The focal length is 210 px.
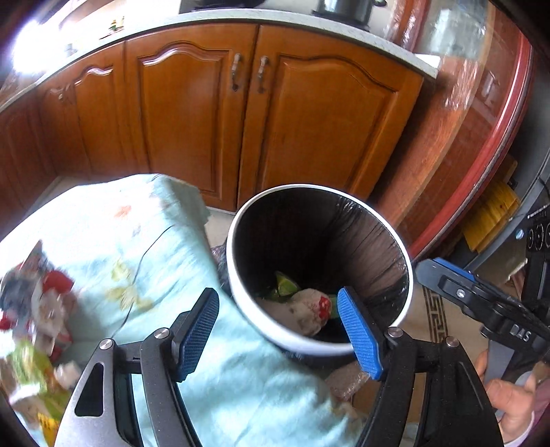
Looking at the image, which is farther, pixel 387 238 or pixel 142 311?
pixel 387 238

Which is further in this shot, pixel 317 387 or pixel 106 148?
pixel 106 148

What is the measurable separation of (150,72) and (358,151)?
2.146 feet

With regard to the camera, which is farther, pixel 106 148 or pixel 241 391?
pixel 106 148

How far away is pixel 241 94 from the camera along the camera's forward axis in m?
0.459

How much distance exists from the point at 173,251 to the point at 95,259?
9.5 centimetres

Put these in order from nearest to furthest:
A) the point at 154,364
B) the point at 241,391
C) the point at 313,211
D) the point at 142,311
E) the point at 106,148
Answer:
the point at 154,364 → the point at 241,391 → the point at 142,311 → the point at 313,211 → the point at 106,148

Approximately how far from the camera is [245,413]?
11.3cm

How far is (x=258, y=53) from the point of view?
0.375m

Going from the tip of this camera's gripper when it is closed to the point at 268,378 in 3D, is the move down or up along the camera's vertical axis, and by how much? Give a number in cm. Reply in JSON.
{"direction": "down", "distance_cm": 7.6}

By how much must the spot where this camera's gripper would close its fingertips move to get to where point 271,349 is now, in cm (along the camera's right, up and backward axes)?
(-0.6, -5.9, -2.8)

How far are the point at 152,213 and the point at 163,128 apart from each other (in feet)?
1.616

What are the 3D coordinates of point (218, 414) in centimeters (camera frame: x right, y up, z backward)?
(-4.2, -12.6, -10.7)

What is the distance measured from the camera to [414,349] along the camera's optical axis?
0.061 m

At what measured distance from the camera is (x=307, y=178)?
64.2 cm

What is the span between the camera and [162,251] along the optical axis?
19.3 cm

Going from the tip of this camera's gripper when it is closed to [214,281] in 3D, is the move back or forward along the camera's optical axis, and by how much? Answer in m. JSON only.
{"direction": "forward", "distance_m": 0.060}

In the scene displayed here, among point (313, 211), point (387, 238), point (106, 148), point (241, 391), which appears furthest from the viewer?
point (106, 148)

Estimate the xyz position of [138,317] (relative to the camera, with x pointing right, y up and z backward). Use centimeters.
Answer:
(-11.8, -7.1, -14.4)

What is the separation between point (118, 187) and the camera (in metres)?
0.243

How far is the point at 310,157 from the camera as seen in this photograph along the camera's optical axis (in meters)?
0.584

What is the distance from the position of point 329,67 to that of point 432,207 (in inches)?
19.22

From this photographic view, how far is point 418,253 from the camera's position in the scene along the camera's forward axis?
0.524 m

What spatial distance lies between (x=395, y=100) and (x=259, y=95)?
1.165 feet

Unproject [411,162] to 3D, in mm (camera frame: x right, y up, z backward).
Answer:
(462, 249, -620)

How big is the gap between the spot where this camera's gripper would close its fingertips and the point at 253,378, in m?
0.076

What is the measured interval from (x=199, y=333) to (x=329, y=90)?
54.9 centimetres
